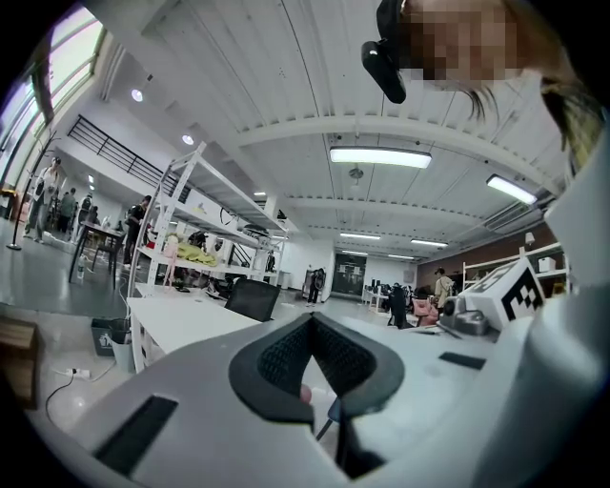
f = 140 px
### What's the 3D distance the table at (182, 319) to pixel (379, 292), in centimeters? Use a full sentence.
From the table at (182, 319) to pixel (379, 292) it is 508.2 centimeters.

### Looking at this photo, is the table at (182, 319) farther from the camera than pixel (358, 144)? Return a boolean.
False

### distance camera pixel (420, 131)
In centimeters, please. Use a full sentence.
Pixel (420, 131) appears at a camera distance of 106.5 centimeters.

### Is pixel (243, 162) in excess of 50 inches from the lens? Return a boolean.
True

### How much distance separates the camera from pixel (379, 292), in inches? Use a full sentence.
The z-distance from the camera to pixel (379, 292) is 173.3 inches.

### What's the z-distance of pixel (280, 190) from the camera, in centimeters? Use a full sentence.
In camera coordinates, pixel (280, 190) has a depth of 321.3 centimeters.

